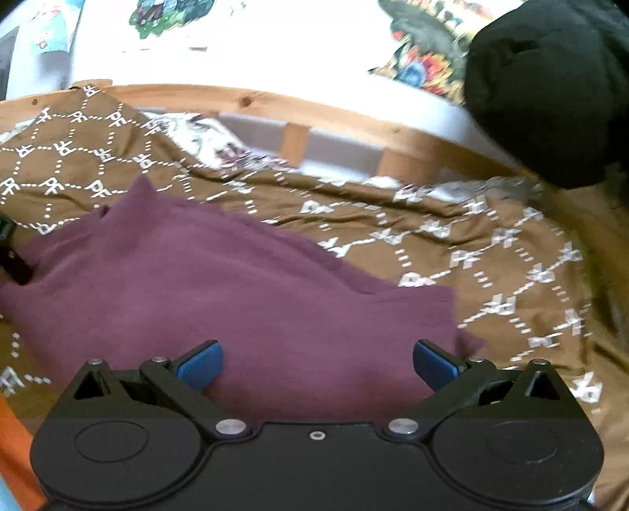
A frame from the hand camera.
Looking through the camera, the spot at (194, 220) is about 0.313 m away.
Looking at the spot at (413, 86) and the spot at (497, 181), the camera sits closer to the spot at (497, 181).
The z-distance from the camera to the spot at (426, 332) is 0.230 m.
Of the spot at (273, 94) and the spot at (442, 309), the one nearer the lens is the spot at (442, 309).
